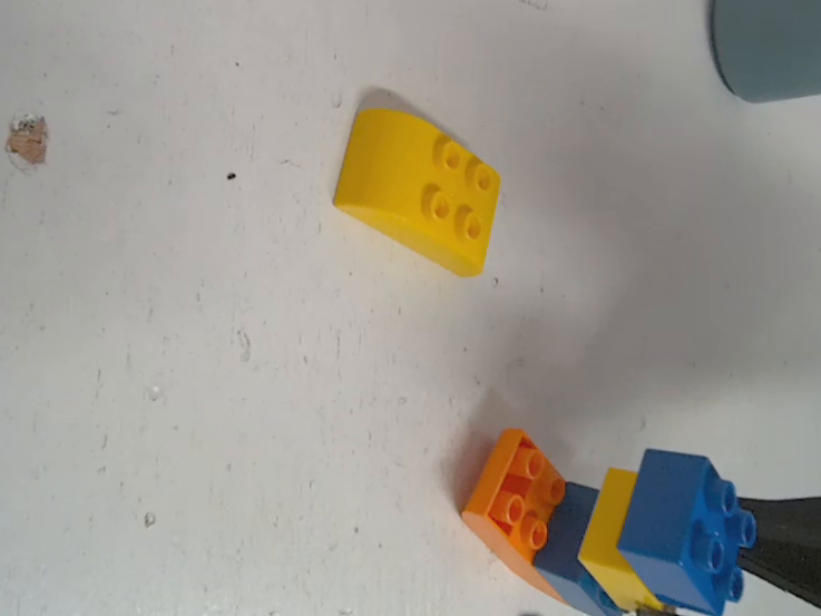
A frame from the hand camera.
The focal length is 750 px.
In this picture, how far from the camera is the loose yellow brick? No need to be exact.
In camera coordinates, the loose yellow brick has a depth of 241 mm.
I'm about to grab the loose yellow brick. How wide is it? No need to be exact.
A gripper closing on the loose yellow brick needs an opening of about 36 mm.
Estimate the distance between the camera and the grey-blue cup. No need to be exact.
The grey-blue cup is at a depth of 382 mm.
